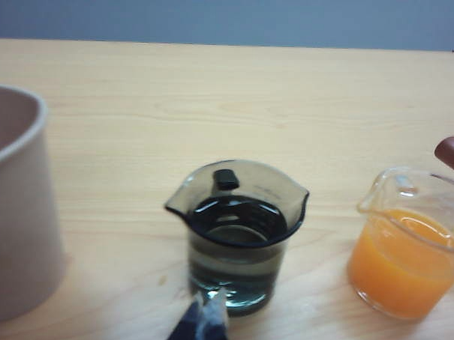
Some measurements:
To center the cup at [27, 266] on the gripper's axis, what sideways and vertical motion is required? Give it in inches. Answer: Left by 3.3 in, then down by 1.1 in
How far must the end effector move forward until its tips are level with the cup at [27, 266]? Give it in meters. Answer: 0.049 m
